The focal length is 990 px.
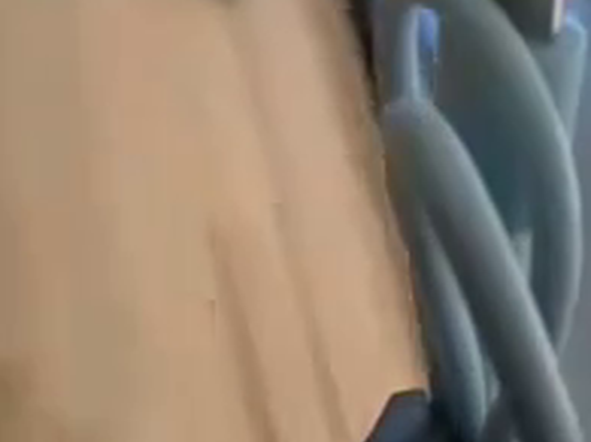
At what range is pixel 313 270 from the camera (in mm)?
499

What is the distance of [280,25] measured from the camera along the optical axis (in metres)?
0.57

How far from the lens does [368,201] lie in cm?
55.4

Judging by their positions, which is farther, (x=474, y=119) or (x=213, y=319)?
(x=213, y=319)

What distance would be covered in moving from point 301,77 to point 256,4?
0.05 m

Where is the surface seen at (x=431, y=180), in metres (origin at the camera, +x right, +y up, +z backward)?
(0.012, 0.003, -0.082)

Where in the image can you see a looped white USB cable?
(489, 204)

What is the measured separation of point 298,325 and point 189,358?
0.07 metres

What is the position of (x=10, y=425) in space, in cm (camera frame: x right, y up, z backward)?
(-10.2, -7.4, -36.0)

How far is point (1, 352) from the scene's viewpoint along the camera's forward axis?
1.214 feet

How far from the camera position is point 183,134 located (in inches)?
19.03

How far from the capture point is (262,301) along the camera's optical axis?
0.47 m

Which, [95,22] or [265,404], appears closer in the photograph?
[265,404]

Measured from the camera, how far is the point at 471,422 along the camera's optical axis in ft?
0.30

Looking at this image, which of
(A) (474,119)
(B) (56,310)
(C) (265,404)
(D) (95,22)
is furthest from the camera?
(D) (95,22)

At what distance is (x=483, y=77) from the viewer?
8.7 centimetres

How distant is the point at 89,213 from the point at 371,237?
0.17 metres

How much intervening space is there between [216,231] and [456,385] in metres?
0.38
